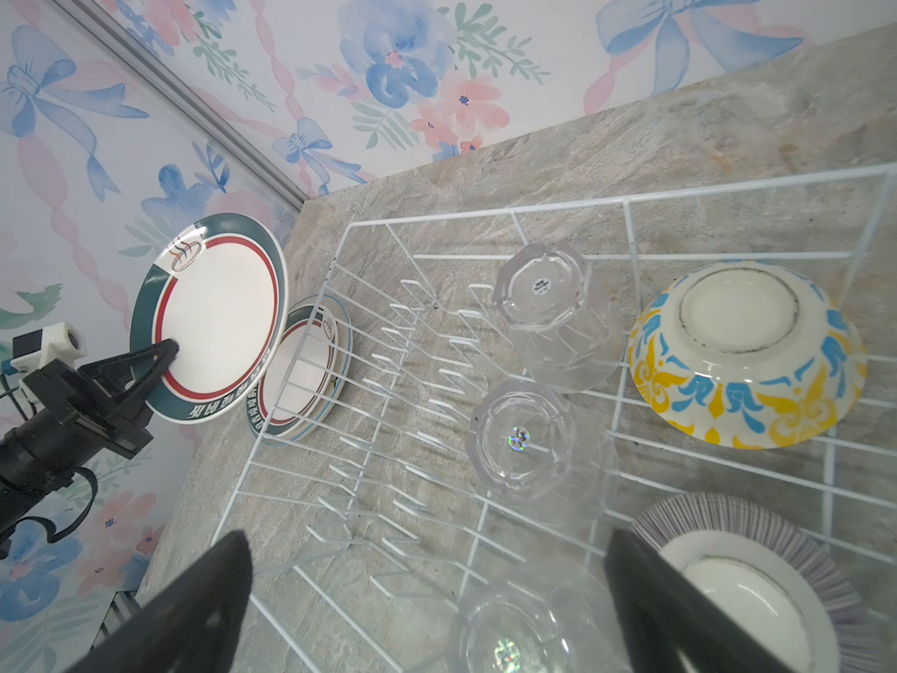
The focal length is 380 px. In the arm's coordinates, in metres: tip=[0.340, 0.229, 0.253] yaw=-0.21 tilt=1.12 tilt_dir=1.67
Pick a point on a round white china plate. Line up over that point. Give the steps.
Round white china plate: at (213, 300)
Going straight down, the gripper lands at: (608, 574)
Error right in the picture ≈ -0.320 m
Error up in the picture ≈ 0.250 m
Picture right, in the arm's axes = (cos(yaw), sin(yaw)) = (cos(-0.21), sin(-0.21)) = (0.978, -0.208)
Picture up, in the arm's axes = (-sin(yaw), cos(yaw)) = (0.208, 0.978)
Move = error right × picture right + error up × picture up = -0.320 × (0.978, -0.208) + 0.250 × (0.208, 0.978) = (-0.261, 0.311) m
Target = tip + move = (0.340, 0.229) + (-0.261, 0.311) = (0.079, 0.540) m
Length of the move = √((-0.261)² + 0.311²) = 0.406 m
Lined up to begin with (within 0.02 m)? 0.406 ≥ 0.02, so no
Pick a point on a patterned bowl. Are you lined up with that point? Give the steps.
Patterned bowl: at (747, 354)
Going straight down, the gripper lands at: (608, 574)
Error right in the picture ≈ 0.109 m
Error up in the picture ≈ 0.091 m
Picture right, in the arm's axes = (cos(yaw), sin(yaw)) = (cos(-0.21), sin(-0.21)) = (0.978, -0.208)
Picture up, in the arm's axes = (-sin(yaw), cos(yaw)) = (0.208, 0.978)
Move = error right × picture right + error up × picture up = 0.109 × (0.978, -0.208) + 0.091 × (0.208, 0.978) = (0.126, 0.066) m
Target = tip + move = (0.340, 0.229) + (0.126, 0.066) = (0.466, 0.295) m
Length of the move = √(0.126² + 0.066²) = 0.142 m
Lined up (within 0.02 m)? 0.142 ≥ 0.02, so no
